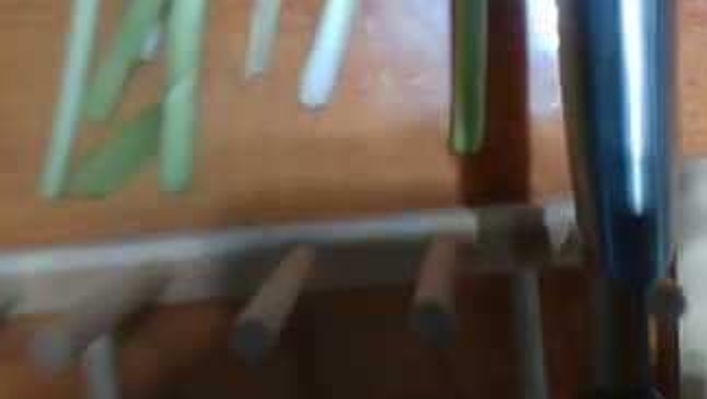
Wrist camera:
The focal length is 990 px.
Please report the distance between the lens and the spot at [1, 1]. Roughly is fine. 31 cm
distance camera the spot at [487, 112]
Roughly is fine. 31 cm
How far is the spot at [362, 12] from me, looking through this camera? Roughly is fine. 30 cm
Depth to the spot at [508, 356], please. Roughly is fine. 32 cm
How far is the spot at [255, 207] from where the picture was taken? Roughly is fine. 31 cm
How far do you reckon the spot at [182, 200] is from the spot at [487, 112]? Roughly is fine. 10 cm
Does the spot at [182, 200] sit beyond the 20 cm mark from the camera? yes
